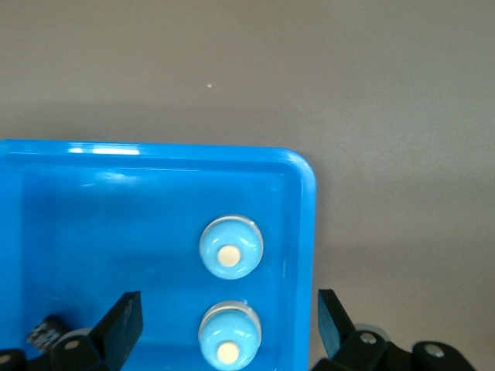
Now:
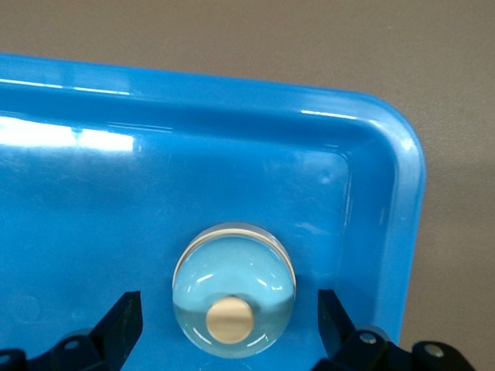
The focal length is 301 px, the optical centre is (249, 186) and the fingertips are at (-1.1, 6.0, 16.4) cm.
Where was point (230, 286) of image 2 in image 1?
[227, 241]
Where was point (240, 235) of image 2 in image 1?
[232, 219]
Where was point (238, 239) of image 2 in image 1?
[231, 221]
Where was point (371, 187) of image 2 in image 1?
[294, 191]
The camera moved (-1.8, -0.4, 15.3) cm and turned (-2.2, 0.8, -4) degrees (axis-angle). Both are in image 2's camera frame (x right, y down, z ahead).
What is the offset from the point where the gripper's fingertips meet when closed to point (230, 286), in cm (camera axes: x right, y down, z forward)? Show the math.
In image 1: (227, 241)
Lens distortion: small
With the camera's turn undone = (227, 241) rotated by (2.2, -0.8, 4) degrees = (220, 227)
Disparity in y = 227 - 286 = -59 px
Pixels from centre = 227 - 186 = 41 px
Depth = (focal length * move down - pixels from centre * move ahead) / disparity = (301 * (-0.4) - 41 * 15.3) / (-59) = (-120.4 - 627.3) / (-59) = -747.7 / (-59) = 12.7 cm
Right of the camera = (x - centre x) * depth / focal length = (230 - 249) * 12.7 / 301 = -0.8 cm
Down from the camera = (y - centre y) * depth / focal length = (286 - 186) * 12.7 / 301 = 4.2 cm
Offset = (right, down, depth) - fingertips = (-0.8, 4.2, 12.7) - (-1.1, 6.0, 16.4) = (0.3, -1.8, -3.7) cm
Is that point where the fingertips would close? no
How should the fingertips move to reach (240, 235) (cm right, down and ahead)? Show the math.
In image 1: (232, 219)
Lens distortion: small
With the camera's turn undone = (232, 219) rotated by (2.2, -0.8, 4) degrees = (226, 206)
Disparity in y = 206 - 235 = -29 px
Pixels from centre = 206 - 186 = 20 px
Depth = (focal length * move down - pixels from centre * move ahead) / disparity = (301 * (-0.4) - 20 * 15.3) / (-29) = (-120.4 - 306) / (-29) = -426.4 / (-29) = 14.7 cm
Right of the camera = (x - centre x) * depth / focal length = (240 - 249) * 14.7 / 301 = -0.4 cm
Down from the camera = (y - centre y) * depth / focal length = (235 - 186) * 14.7 / 301 = 2.4 cm
Offset = (right, down, depth) - fingertips = (-0.4, 2.4, 14.7) - (-1.1, 6.0, 16.4) = (0.7, -3.6, -1.7) cm
Is that point where the fingertips would close? no
